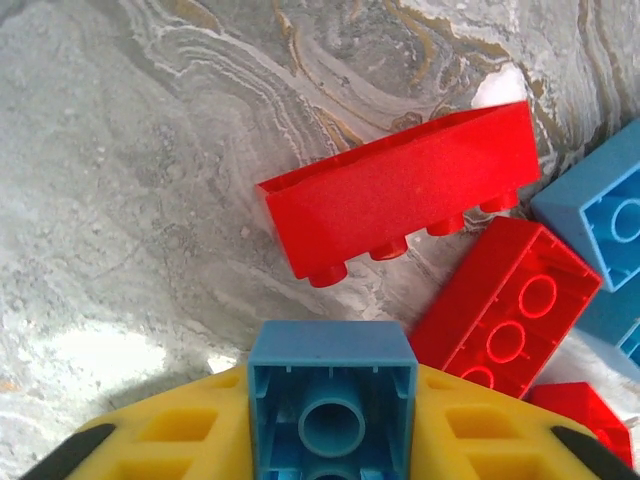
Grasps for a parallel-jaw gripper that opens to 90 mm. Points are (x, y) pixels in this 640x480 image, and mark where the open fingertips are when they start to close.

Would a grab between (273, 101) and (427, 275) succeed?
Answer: Yes

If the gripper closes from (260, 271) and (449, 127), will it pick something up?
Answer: No

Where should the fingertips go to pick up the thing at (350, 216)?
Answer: [[352, 103], [401, 266]]

